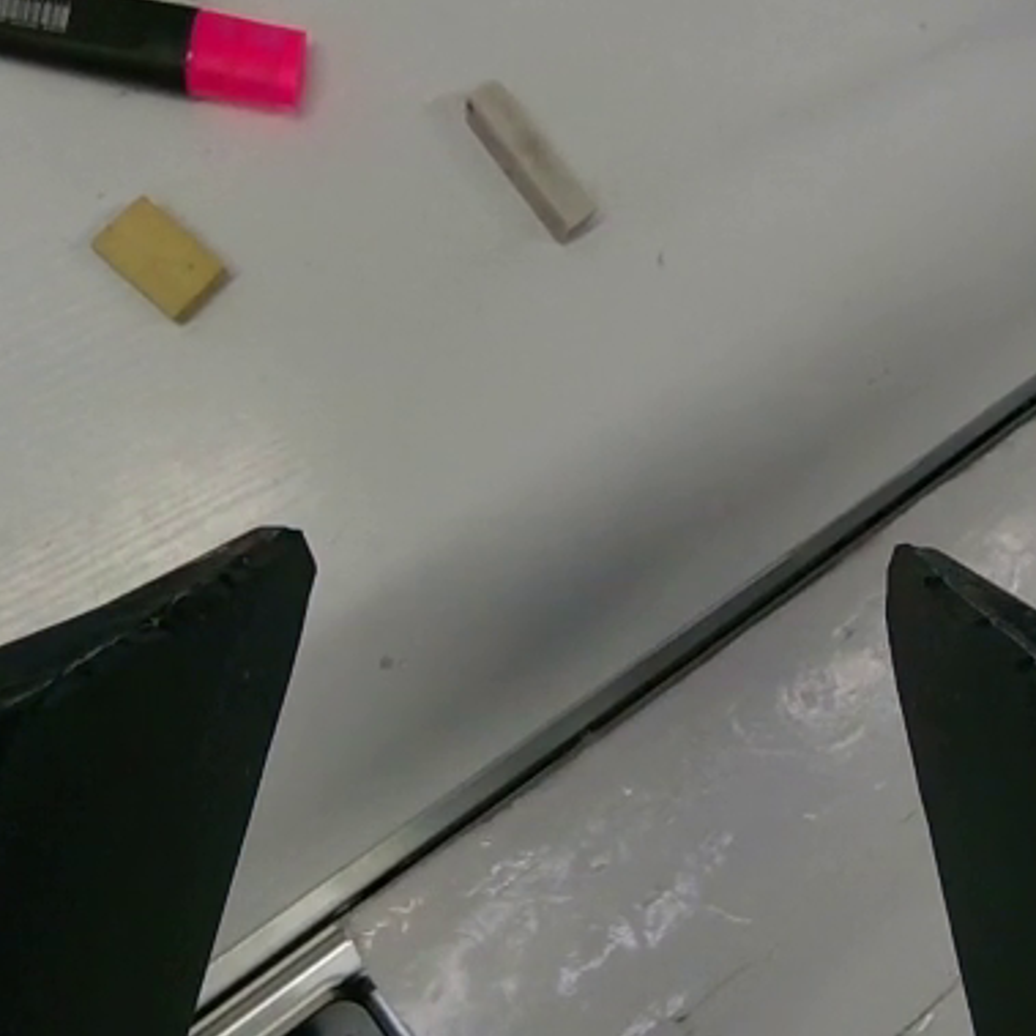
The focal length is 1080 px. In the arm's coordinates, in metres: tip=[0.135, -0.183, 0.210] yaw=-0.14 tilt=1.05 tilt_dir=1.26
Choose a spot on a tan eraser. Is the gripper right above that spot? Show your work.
Tan eraser: at (146, 244)
Spot straight below the gripper: (433, 578)
Error right in the picture ≈ -0.090 m
Error up in the picture ≈ 0.096 m
Picture right, in the arm's axes = (cos(yaw), sin(yaw)) = (cos(-0.14), sin(-0.14)) = (0.990, -0.140)
Picture up, in the arm's axes = (-sin(yaw), cos(yaw)) = (0.140, 0.990)
Move = error right × picture right + error up × picture up = -0.090 × (0.990, -0.140) + 0.096 × (0.140, 0.990) = (-0.076, 0.108) m
Goal = tip + move = (0.135, -0.183) + (-0.076, 0.108) = (0.059, -0.075) m
Distance to move = √((-0.076)² + 0.108²) = 0.132 m
Lined up (within 0.02 m)? 0.132 ≥ 0.02, so no
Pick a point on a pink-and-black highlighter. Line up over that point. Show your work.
Pink-and-black highlighter: at (181, 47)
Spot straight below the gripper: (433, 578)
Error right in the picture ≈ -0.084 m
Error up in the picture ≈ 0.156 m
Picture right, in the arm's axes = (cos(yaw), sin(yaw)) = (cos(-0.14), sin(-0.14)) = (0.990, -0.140)
Picture up, in the arm's axes = (-sin(yaw), cos(yaw)) = (0.140, 0.990)
Move = error right × picture right + error up × picture up = -0.084 × (0.990, -0.140) + 0.156 × (0.140, 0.990) = (-0.061, 0.166) m
Goal = tip + move = (0.135, -0.183) + (-0.061, 0.166) = (0.074, -0.017) m
Distance to move = √((-0.061)² + 0.166²) = 0.177 m
Already lined up (within 0.02 m)? 0.177 ≥ 0.02, so no
